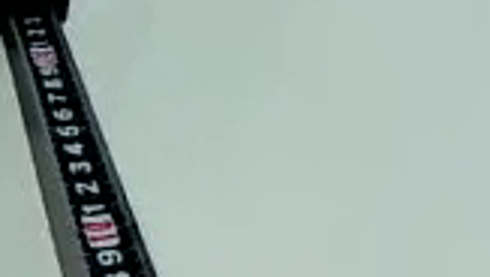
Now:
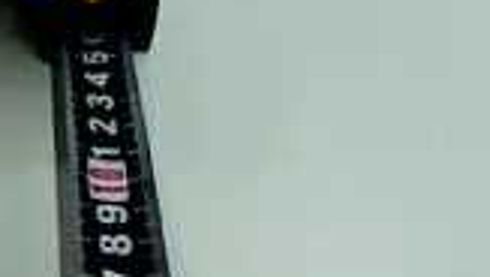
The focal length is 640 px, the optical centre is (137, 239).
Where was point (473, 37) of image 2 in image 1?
out of view
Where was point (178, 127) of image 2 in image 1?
[101, 67]
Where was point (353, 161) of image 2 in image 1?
[219, 75]
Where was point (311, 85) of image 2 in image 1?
[186, 35]
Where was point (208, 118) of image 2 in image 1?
[120, 60]
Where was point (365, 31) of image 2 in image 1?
[221, 0]
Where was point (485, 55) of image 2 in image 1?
[309, 7]
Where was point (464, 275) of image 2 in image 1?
[302, 129]
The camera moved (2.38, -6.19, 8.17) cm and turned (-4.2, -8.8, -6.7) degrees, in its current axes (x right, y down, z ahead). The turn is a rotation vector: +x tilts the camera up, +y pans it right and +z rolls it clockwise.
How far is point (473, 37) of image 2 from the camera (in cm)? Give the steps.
In image 1: out of view, so can't triangulate
Depth by eye ≈ 20.5 cm
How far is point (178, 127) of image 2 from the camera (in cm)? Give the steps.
In image 1: (101, 67)
Lens distortion: small
With the camera's turn undone = (101, 67) rotated by (4.2, 8.8, 6.7) degrees = (223, 17)
Disparity in y = 17 − 127 = -110 px
Pixels from centre = 17 − 239 = -222 px
Depth = (focal length × move down − pixels from centre × move ahead) / disparity = (640 × (-6.19) − (-222) × 8.17) / (-110) = (-3961.6 − (-1813.74)) / (-110) = -2147.86 / (-110) = 19.5 cm
